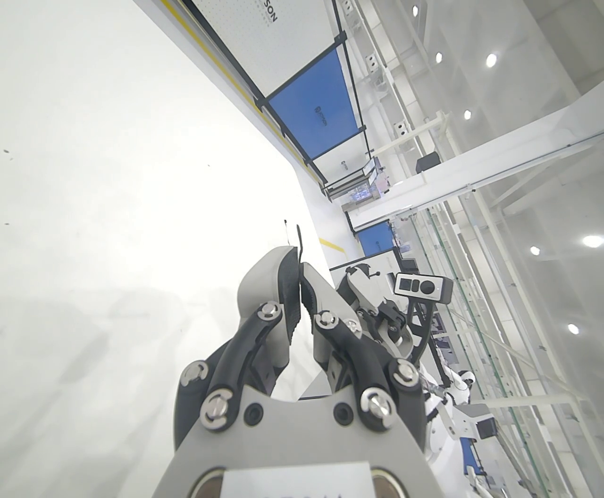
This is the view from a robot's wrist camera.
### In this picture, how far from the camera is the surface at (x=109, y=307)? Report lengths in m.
0.15 meters

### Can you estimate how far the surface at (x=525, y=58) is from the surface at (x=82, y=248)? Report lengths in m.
4.18 meters

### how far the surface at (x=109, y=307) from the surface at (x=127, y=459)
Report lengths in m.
0.10 meters

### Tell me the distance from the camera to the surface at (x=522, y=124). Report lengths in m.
2.60 meters

